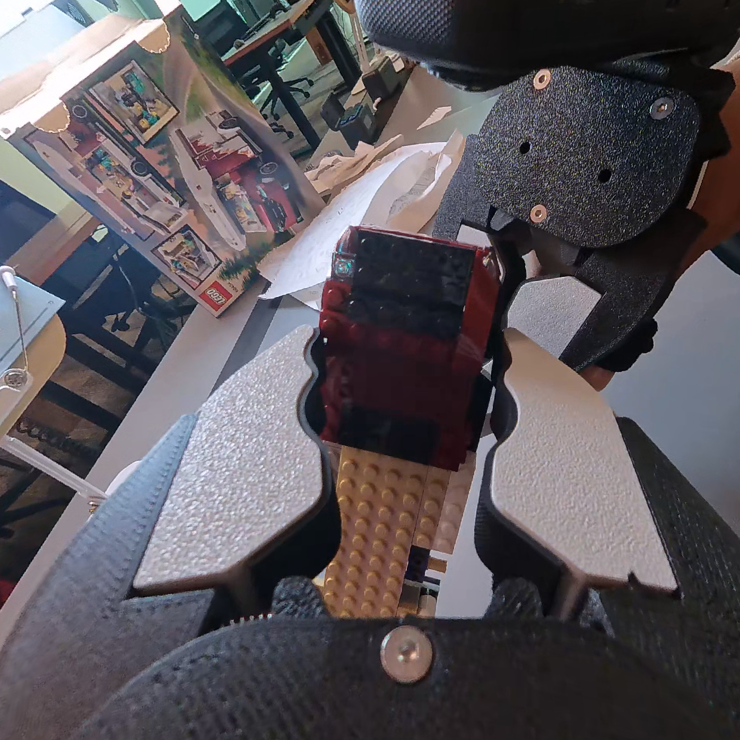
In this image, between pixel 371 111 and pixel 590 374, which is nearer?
pixel 590 374

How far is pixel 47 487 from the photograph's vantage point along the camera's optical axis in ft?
7.18

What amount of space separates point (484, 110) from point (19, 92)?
557 mm

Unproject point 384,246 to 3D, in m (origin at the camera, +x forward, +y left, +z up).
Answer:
(0.118, -0.005, 0.034)

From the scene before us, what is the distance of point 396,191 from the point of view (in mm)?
463

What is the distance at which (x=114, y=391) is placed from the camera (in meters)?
2.35

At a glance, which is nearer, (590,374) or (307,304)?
(590,374)

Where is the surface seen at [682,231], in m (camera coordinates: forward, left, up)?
(0.114, -0.091, 0.040)

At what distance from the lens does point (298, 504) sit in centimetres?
7.4

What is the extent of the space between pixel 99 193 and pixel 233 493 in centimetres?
52.5

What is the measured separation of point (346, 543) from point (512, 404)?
0.09m

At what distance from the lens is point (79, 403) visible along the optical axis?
1853 millimetres

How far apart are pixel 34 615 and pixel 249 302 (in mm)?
541

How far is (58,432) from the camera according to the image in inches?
90.65

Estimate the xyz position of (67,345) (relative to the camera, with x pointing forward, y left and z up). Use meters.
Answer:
(1.849, 1.199, 0.102)

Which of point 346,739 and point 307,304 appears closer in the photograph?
point 346,739

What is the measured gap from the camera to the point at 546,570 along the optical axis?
6.3 cm

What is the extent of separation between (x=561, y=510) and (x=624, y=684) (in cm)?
2.7

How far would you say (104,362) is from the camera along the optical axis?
1.96 metres

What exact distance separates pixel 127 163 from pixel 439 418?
1.669 feet

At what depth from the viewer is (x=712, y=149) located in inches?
4.23

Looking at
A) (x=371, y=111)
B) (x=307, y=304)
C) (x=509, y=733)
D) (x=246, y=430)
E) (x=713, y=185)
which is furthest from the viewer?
(x=371, y=111)

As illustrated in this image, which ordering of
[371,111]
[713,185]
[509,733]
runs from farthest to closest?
[371,111] > [713,185] > [509,733]
